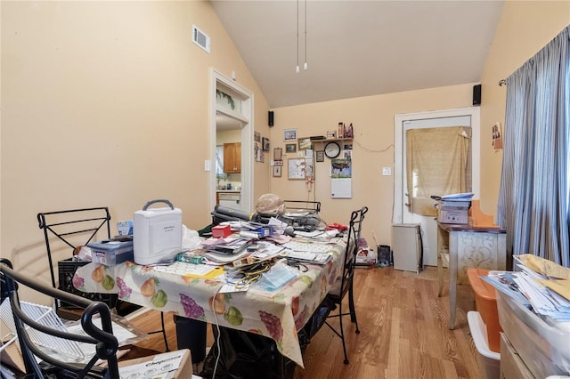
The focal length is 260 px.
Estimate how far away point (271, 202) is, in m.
2.148
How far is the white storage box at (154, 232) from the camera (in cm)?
115.2
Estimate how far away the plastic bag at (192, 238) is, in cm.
147.9
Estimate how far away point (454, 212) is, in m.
2.213
